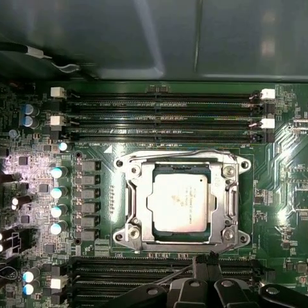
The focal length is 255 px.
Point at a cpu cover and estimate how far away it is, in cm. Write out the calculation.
Position in the image: (225, 193)
Edge pixels: (125, 201), (238, 201)
Size in the image = 238 − 125 = 113 px
True size ≈ 8.3 cm
Distance = focal length × true size ÷ size in the image = 255 × 8.3 ÷ 113 = 18.7 cm
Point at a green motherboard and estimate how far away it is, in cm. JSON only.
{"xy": [290, 193], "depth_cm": 19.1}
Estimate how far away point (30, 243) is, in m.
0.192
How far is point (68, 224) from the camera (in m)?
0.193
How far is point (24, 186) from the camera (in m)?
0.192
